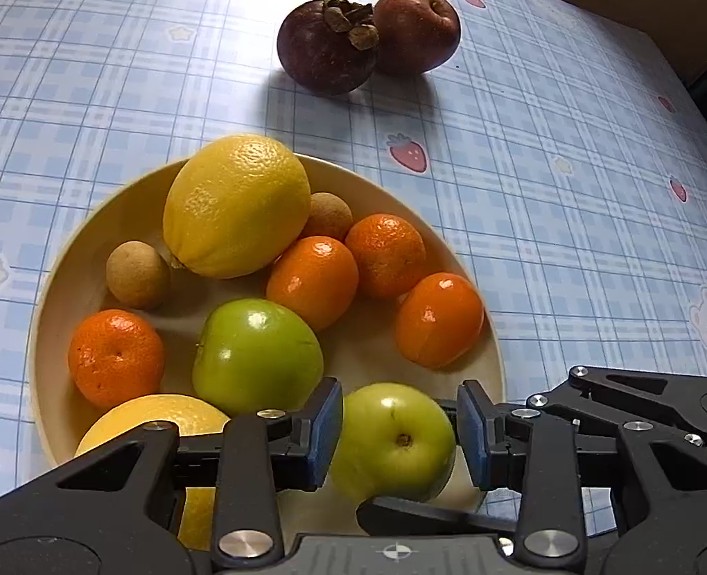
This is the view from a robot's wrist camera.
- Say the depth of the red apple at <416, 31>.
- 29.3cm
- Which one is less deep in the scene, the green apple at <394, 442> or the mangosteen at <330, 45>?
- the green apple
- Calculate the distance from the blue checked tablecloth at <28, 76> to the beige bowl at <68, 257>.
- 14.2cm
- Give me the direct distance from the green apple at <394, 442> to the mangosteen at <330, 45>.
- 20.8cm
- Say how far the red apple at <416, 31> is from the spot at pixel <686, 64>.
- 60.3cm
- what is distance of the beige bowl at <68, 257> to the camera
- 17.9cm
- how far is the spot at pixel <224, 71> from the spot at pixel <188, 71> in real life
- 2.2cm
